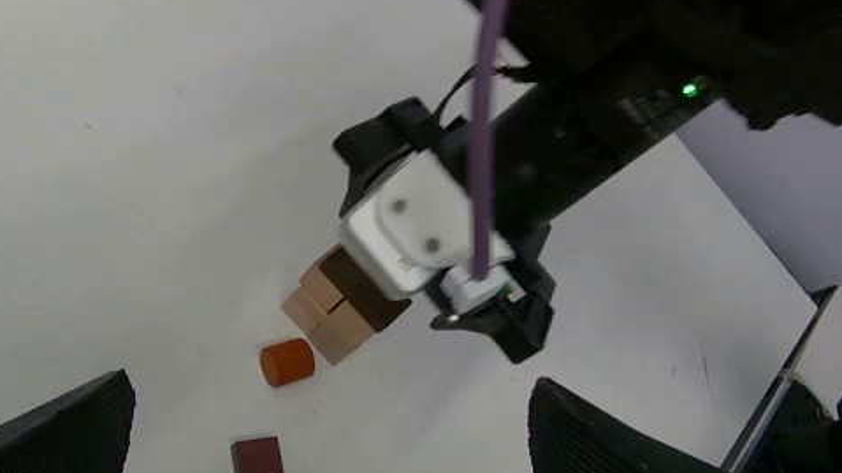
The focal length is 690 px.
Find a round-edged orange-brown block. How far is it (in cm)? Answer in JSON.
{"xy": [287, 363], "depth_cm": 47.6}
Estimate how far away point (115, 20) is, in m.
0.558
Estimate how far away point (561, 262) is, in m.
0.662
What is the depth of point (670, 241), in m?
0.745
